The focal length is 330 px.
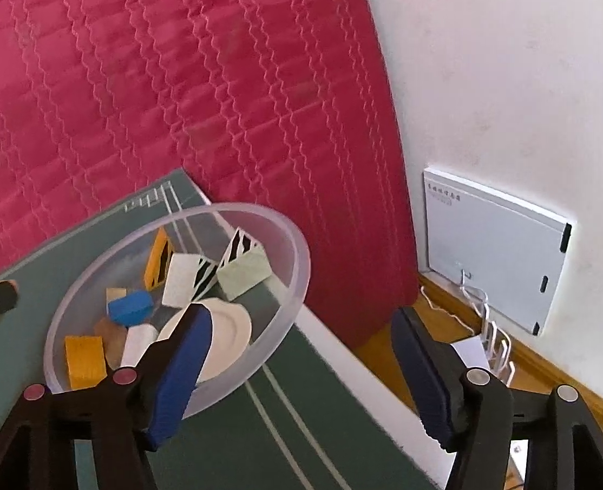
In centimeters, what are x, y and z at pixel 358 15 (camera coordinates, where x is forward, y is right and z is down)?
(59.3, 12.6, -49.4)

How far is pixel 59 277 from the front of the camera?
353mm

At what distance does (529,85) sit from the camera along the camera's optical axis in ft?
1.39

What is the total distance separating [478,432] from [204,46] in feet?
2.01

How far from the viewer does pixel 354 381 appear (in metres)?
0.17

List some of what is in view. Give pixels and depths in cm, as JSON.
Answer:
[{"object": "white panel", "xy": [493, 250], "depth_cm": 67.8}, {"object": "white wall", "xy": [542, 45], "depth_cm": 35.4}]

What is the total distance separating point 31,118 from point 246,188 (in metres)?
0.43

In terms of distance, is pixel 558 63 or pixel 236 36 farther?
pixel 236 36

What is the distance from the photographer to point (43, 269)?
387mm

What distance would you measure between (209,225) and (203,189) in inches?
11.86

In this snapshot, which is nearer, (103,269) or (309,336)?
(309,336)

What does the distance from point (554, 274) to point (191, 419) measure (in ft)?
2.26

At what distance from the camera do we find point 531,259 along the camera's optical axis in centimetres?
58.2

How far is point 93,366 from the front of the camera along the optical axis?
0.19 meters

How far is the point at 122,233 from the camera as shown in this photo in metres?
0.41

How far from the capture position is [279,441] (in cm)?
15.3

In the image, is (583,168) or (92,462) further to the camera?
(583,168)

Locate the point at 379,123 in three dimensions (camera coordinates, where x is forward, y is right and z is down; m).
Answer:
(0.725, 0.183, -0.281)
